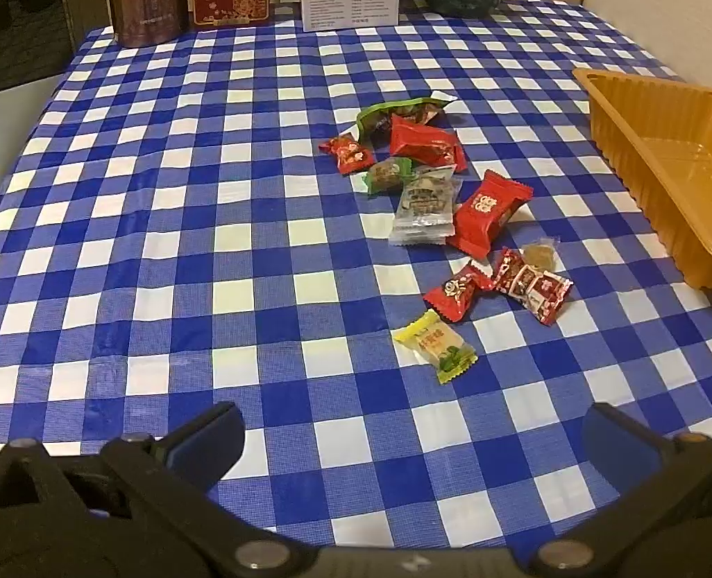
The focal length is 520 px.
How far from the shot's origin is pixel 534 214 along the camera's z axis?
39.1 cm

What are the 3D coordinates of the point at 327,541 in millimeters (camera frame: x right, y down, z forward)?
(-16, 122, 230)

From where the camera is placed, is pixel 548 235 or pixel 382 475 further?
pixel 548 235

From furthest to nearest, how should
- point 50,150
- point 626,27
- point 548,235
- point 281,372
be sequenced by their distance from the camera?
point 626,27, point 50,150, point 548,235, point 281,372

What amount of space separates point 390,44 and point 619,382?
50.5cm

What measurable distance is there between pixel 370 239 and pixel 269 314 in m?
0.096

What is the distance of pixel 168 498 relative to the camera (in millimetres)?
73

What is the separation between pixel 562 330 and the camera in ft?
1.031

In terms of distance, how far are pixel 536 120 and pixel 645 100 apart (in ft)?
0.405

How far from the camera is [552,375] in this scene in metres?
0.291

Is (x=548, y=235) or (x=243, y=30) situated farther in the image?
(x=243, y=30)

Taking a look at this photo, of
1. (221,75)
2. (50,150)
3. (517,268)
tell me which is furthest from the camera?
(221,75)

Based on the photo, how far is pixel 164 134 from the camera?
1.513ft

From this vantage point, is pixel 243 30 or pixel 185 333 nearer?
pixel 185 333

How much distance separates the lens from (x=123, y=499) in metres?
0.079

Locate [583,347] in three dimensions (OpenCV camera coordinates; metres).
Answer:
(0.143, 0.038, 0.305)

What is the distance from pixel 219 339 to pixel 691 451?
0.274m

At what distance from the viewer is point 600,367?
0.294 meters

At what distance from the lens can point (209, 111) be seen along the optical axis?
1.607 feet

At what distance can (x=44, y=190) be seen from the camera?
0.403 m

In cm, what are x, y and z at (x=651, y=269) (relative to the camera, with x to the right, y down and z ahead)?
(22.5, -1.4, 35.0)

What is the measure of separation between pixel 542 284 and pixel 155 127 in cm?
38.8

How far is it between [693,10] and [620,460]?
0.747 meters
